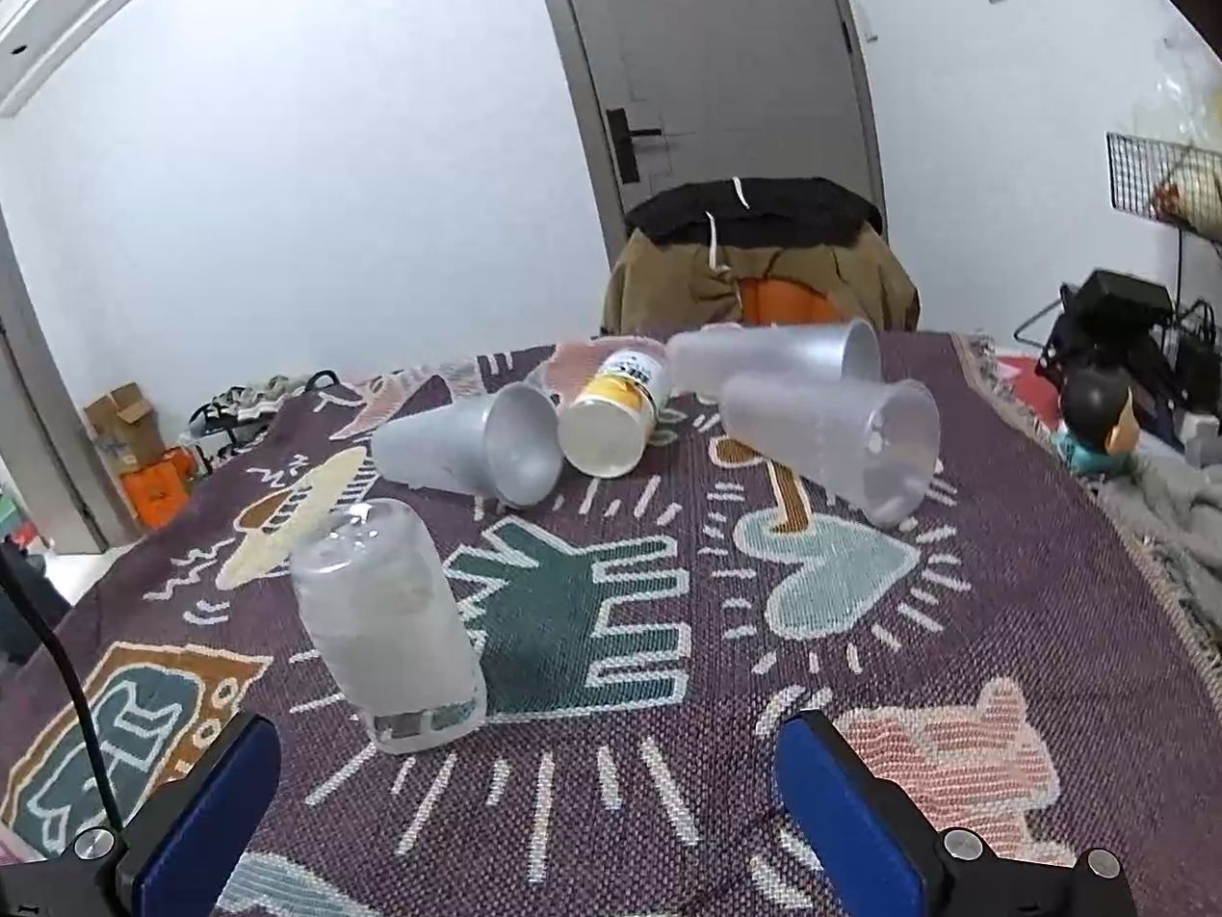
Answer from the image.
A gripper closing on the cup at (497, 443) needs an opening of about 7.1 centimetres.
The woven cloth at (588, 886) has a depth from the camera of 19.5 centimetres.
The cup at (497, 443) lies at a distance from the woven cloth at (588, 886) of about 27.5 centimetres.
